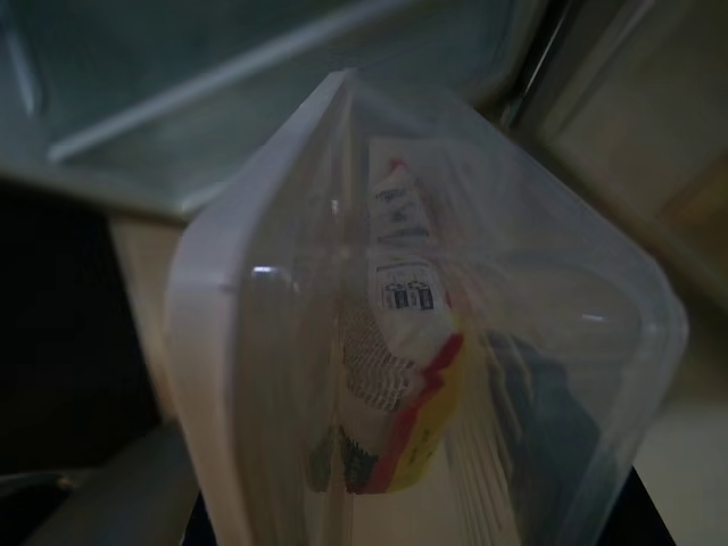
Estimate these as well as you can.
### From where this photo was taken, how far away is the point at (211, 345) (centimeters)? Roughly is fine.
7 cm

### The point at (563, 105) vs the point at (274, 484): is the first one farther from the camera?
Yes

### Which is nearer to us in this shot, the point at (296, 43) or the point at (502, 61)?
The point at (296, 43)

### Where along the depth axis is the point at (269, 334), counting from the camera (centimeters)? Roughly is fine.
8 cm

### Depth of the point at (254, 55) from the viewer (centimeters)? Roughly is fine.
39 cm

